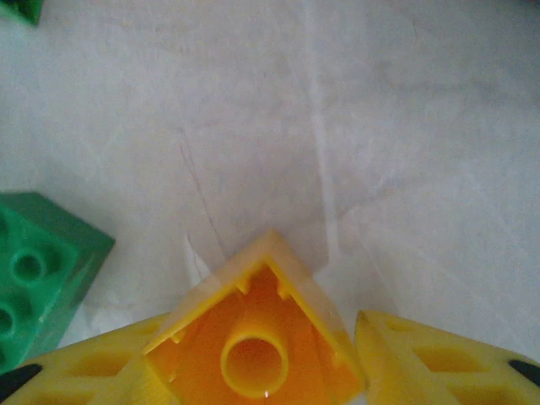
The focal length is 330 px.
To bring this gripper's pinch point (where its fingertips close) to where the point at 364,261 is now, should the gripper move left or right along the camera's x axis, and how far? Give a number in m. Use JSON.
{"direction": "right", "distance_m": 0.029}

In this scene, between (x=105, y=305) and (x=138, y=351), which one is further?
(x=105, y=305)

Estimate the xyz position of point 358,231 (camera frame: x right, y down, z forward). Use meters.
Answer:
(0.028, 0.009, 0.101)

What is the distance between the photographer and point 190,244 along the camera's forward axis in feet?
0.340

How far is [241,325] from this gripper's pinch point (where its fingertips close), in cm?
2.6

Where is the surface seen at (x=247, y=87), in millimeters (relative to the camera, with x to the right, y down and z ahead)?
(-6, -35, 99)

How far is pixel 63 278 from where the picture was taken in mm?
85

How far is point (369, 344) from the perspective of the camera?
81 millimetres

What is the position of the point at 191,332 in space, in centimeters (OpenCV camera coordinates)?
(-1.7, 3.0, 7.7)

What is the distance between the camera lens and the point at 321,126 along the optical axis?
0.325ft

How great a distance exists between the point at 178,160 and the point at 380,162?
0.061 m

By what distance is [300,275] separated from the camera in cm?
9.1

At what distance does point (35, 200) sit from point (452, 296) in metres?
0.130

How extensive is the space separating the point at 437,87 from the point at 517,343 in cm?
8.2

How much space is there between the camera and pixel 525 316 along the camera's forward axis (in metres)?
0.100

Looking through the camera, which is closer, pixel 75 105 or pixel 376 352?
pixel 376 352

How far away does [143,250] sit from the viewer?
0.105 m

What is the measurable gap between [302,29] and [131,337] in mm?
94

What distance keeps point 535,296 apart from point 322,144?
0.260 ft

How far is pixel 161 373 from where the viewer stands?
0.232 ft

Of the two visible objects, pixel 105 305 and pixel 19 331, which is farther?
pixel 105 305

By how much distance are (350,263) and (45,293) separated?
8.5 cm

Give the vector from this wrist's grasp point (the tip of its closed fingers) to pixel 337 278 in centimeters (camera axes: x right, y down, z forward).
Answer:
(2.1, -1.2, 0.9)

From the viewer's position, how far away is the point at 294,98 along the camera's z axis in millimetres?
99
